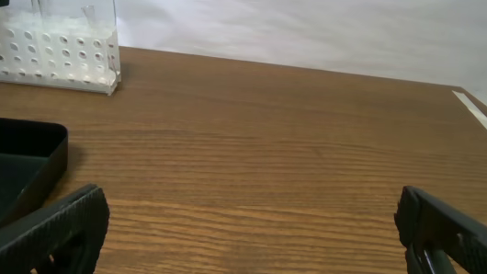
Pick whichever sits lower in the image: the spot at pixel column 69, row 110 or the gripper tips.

The gripper tips are lower in the image.

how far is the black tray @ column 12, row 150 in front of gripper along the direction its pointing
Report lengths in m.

Something like 0.185 meters.

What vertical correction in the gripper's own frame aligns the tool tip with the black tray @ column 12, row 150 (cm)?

It's 11.6 centimeters down.

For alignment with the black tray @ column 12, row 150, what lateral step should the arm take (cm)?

Should be 26.1 centimeters to the left.

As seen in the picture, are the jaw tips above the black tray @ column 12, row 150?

No.

